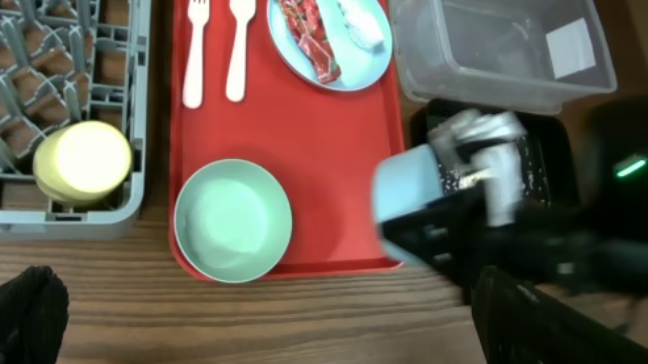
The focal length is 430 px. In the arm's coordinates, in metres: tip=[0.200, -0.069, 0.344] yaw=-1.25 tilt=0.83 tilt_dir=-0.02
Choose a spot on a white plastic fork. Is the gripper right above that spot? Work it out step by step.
White plastic fork: at (193, 45)
Going straight down, the gripper lands at: (143, 276)
Gap right in the image ≈ 0.031 m
Gap up in the image ≈ 0.254 m
Image right, in the arm's axes = (cos(yaw), sin(yaw)) = (cos(-1.25), sin(-1.25)) = (0.315, -0.949)
Image up, in the arm's axes = (-sin(yaw), cos(yaw)) = (0.949, 0.315)
Move = gap right * image right + gap up * image up = 0.031 * (0.315, -0.949) + 0.254 * (0.949, 0.315) = (0.251, 0.051) m
New position = tip + move = (0.200, -0.069) + (0.251, 0.051) = (0.451, -0.018) m
Length of the move = sqrt(0.251^2 + 0.051^2) = 0.256 m
Lined up (within 0.02 m)? 0.256 >= 0.02, so no
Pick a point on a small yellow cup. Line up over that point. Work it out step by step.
Small yellow cup: at (84, 158)
Going straight down, the gripper lands at: (143, 276)
Gap right in the image ≈ -0.060 m
Gap up in the image ≈ 0.086 m
Image right, in the arm's axes = (cos(yaw), sin(yaw)) = (cos(-1.25), sin(-1.25)) = (0.315, -0.949)
Image up, in the arm's axes = (-sin(yaw), cos(yaw)) = (0.949, 0.315)
Move = gap right * image right + gap up * image up = -0.060 * (0.315, -0.949) + 0.086 * (0.949, 0.315) = (0.063, 0.084) m
New position = tip + move = (0.200, -0.069) + (0.063, 0.084) = (0.263, 0.015) m
Length of the move = sqrt(0.063^2 + 0.084^2) = 0.105 m
Already lined up (within 0.02 m)? 0.105 >= 0.02, so no
